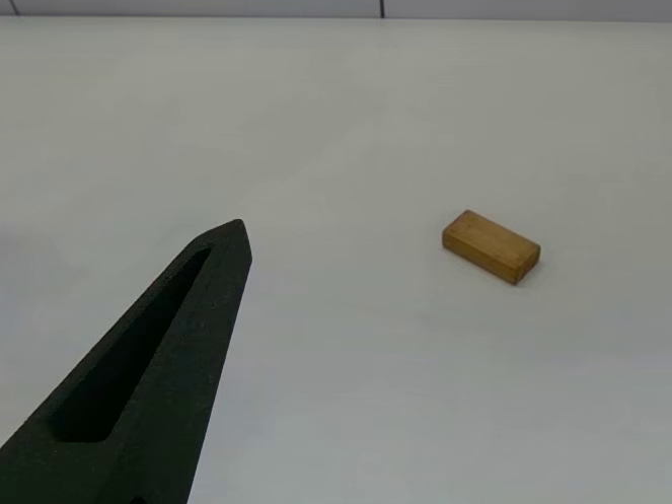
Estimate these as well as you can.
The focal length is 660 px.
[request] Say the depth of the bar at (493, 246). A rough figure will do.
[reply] 41 centimeters
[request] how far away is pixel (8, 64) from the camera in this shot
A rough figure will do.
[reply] 72 centimeters
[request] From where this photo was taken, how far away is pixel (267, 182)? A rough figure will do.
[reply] 52 centimeters
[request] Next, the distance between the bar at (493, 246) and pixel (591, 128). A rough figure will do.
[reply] 20 centimeters
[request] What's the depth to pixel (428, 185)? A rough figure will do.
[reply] 50 centimeters
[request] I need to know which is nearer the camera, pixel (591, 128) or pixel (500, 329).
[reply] pixel (500, 329)
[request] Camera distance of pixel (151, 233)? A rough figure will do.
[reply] 49 centimeters
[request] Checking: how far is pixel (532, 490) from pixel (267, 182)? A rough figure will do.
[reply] 31 centimeters
